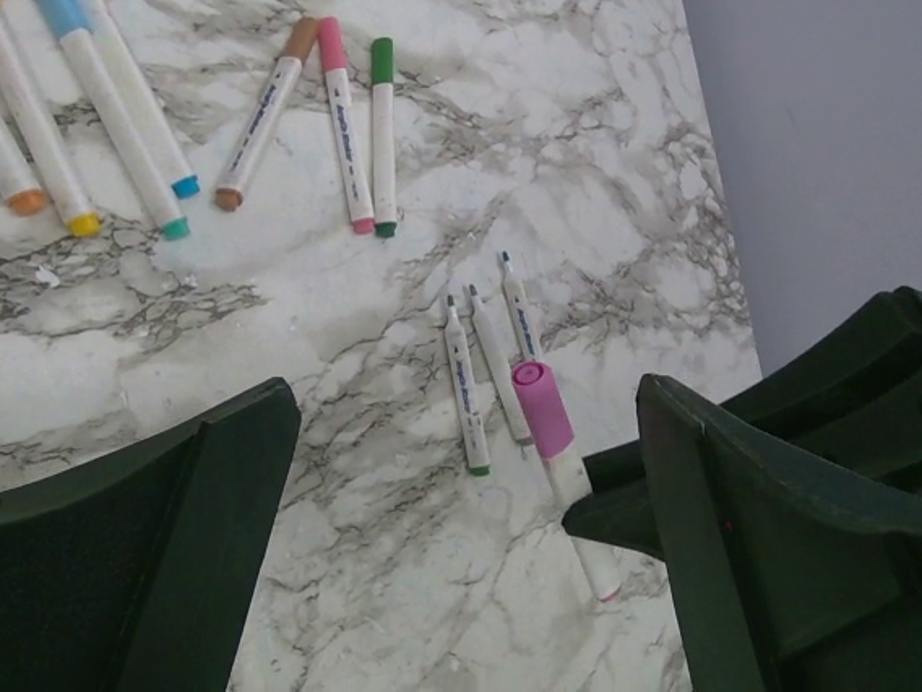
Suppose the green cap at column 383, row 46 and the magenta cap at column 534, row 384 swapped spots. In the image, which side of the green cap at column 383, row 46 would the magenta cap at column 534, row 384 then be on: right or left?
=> left
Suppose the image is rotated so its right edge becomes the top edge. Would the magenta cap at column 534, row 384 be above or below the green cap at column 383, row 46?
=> above
